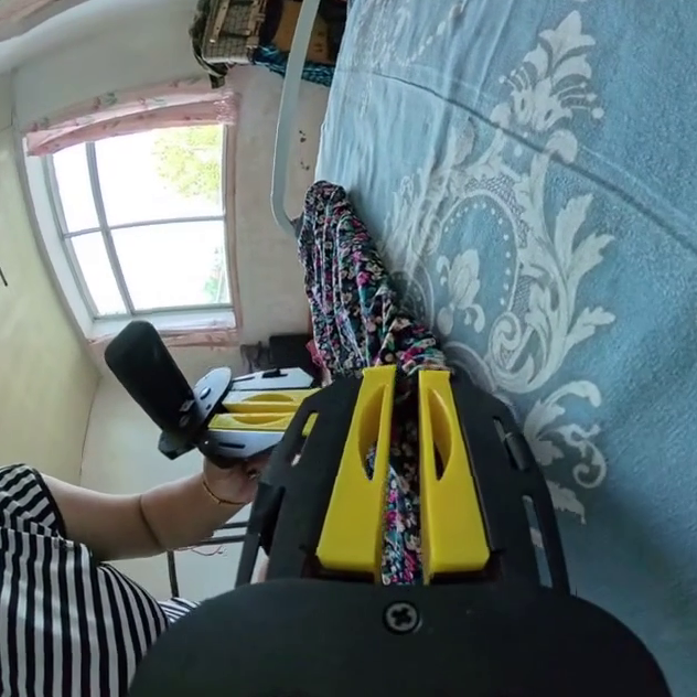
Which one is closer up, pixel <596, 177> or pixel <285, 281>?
pixel <596, 177>

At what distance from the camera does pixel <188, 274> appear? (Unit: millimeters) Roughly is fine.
2720 mm

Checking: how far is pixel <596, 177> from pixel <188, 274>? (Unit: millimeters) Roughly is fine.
3161 mm

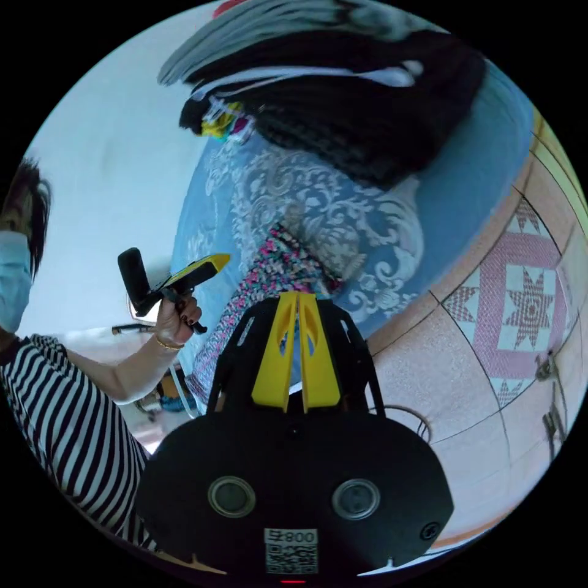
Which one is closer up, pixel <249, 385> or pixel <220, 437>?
pixel <220, 437>

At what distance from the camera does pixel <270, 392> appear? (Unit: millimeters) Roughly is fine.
61 mm

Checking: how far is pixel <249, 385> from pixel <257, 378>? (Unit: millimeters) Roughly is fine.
5 mm

